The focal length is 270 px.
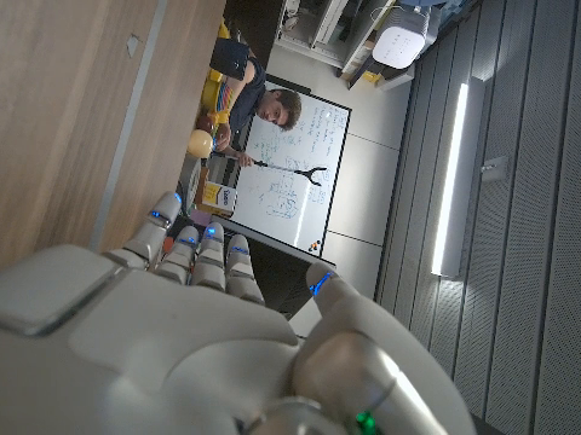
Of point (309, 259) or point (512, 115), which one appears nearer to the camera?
point (309, 259)

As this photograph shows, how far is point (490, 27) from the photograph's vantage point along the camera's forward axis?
6.387 feet

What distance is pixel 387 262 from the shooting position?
2363 millimetres

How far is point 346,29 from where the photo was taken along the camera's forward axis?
2.177m

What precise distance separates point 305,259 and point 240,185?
1327mm

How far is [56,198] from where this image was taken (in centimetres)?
16.3

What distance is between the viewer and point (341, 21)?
2110 mm

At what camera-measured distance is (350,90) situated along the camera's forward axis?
7.985 ft

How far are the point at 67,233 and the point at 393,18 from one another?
210.8 centimetres

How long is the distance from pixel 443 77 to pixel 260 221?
5.809 ft

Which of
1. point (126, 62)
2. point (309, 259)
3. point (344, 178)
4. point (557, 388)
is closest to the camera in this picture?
point (126, 62)

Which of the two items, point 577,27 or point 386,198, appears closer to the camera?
point 577,27

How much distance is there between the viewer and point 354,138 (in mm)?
2432

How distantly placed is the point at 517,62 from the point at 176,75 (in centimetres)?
209.5

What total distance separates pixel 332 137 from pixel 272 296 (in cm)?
158.4

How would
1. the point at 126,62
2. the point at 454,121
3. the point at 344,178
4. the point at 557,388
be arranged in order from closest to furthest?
the point at 126,62 → the point at 557,388 → the point at 454,121 → the point at 344,178

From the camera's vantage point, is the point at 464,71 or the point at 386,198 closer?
the point at 464,71

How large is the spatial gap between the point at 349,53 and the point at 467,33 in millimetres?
839

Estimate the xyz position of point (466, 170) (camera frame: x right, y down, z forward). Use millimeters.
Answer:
(1078, -265, 1794)

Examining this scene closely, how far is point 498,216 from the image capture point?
5.259 ft

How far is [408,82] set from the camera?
259.1 cm

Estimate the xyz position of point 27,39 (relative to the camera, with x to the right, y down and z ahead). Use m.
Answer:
(-0.126, -0.079, 0.118)

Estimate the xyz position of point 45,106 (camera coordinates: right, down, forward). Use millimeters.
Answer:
(-137, -57, 138)
